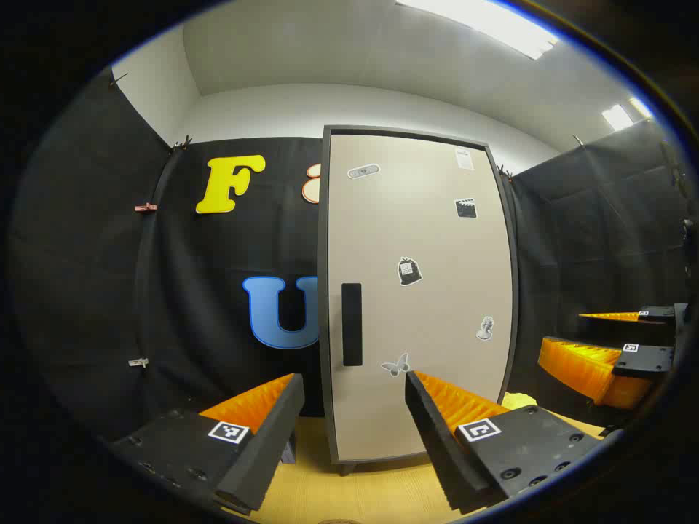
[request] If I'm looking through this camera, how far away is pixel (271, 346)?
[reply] about 30.0 inches
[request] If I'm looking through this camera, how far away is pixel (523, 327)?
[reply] about 35.5 inches
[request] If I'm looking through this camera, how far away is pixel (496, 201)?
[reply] about 15.8 inches
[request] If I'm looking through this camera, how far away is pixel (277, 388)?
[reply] about 4.7 inches
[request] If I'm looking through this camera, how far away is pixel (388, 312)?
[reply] about 14.6 inches
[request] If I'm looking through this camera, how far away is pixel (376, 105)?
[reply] about 44.1 inches
